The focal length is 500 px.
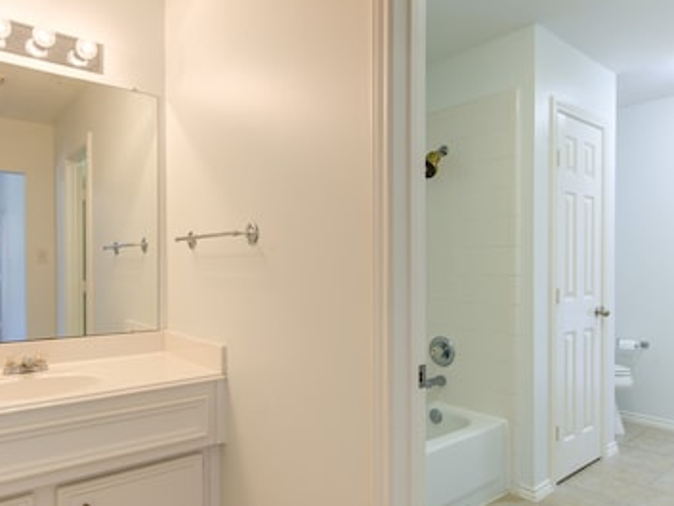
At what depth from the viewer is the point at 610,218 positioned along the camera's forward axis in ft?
10.6

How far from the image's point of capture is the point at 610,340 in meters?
3.22

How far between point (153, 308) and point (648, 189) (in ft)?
11.9

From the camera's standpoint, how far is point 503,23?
2.63m

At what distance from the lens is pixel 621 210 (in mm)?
4102

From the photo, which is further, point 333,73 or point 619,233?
point 619,233

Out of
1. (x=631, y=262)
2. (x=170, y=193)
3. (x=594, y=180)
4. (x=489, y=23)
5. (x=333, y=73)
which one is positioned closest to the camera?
(x=333, y=73)

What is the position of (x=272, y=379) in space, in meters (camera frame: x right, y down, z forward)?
(-0.22, 0.41, 1.57)

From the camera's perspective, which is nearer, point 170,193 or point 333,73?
point 333,73

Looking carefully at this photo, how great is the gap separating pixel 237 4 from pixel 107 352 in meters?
1.44

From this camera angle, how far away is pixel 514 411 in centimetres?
265

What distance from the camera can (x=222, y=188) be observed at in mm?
1797

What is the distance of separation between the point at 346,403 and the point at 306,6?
3.70 feet

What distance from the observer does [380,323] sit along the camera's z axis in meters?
1.21

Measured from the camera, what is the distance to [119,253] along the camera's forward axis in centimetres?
205

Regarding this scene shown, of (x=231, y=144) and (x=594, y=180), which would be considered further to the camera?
(x=594, y=180)

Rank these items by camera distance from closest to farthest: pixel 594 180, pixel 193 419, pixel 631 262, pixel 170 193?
pixel 193 419
pixel 170 193
pixel 594 180
pixel 631 262

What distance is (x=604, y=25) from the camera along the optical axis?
2705 millimetres

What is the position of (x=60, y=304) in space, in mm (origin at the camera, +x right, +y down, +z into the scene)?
(-1135, 211, 1898)

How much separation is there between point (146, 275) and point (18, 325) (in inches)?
21.1

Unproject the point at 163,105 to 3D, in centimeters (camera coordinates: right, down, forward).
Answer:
(-79, -66, 217)

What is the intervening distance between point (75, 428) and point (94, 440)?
7 centimetres

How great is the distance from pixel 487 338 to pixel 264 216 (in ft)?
5.50
